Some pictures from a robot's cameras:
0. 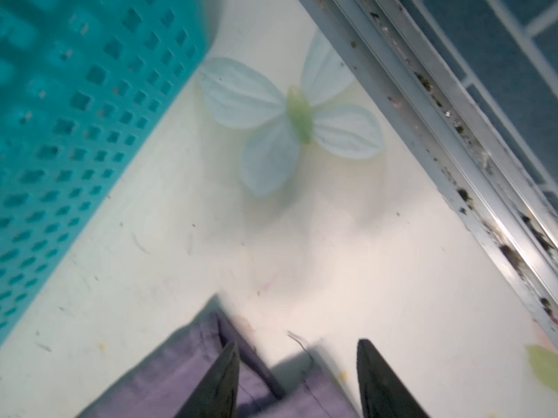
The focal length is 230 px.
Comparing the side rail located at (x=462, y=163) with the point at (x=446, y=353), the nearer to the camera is the point at (x=446, y=353).
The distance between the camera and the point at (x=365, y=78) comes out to 147 mm.
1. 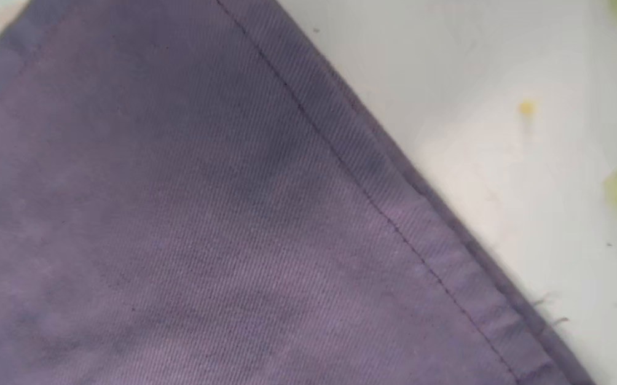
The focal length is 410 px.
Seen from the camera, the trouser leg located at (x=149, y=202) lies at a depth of 144 mm.
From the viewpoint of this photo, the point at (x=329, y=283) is 153 mm away.
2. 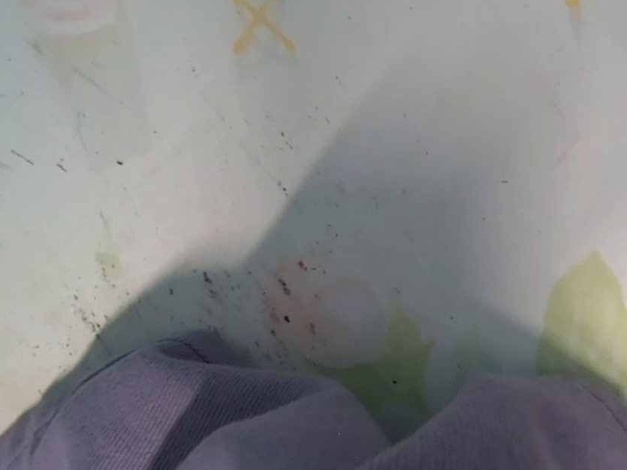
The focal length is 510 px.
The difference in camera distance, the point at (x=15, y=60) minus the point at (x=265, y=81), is 29 mm.
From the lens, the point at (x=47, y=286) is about 208 mm away.
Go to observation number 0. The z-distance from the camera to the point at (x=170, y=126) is 153 mm.
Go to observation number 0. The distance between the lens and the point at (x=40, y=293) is 164 mm.
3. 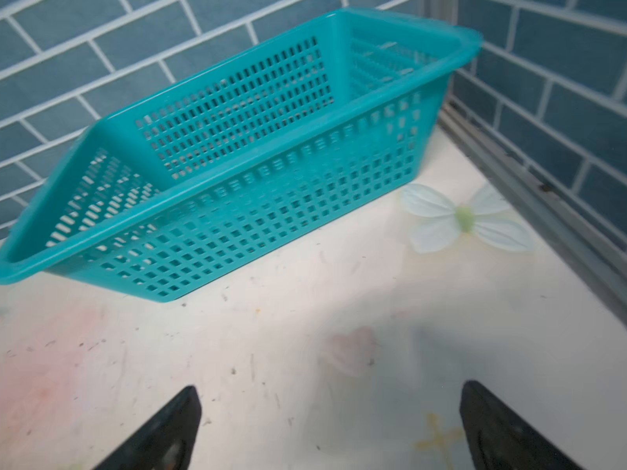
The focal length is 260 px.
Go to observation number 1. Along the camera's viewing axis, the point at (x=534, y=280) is 158 mm out.
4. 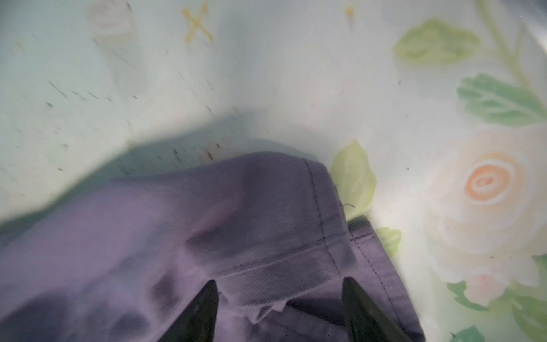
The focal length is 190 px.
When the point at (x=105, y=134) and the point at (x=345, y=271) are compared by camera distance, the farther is the point at (x=105, y=134).
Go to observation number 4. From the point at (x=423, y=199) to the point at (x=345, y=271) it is 67 mm.
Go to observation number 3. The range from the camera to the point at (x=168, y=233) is 191 mm.
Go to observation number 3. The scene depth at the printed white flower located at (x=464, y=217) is 220 mm.
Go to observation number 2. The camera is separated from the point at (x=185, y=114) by 185 mm.
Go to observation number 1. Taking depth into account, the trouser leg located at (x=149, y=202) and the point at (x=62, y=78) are 53 mm apart.
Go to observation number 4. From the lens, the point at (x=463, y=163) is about 116 mm away.
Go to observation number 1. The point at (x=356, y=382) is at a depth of 160 mm.
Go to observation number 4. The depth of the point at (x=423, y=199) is 123 mm.
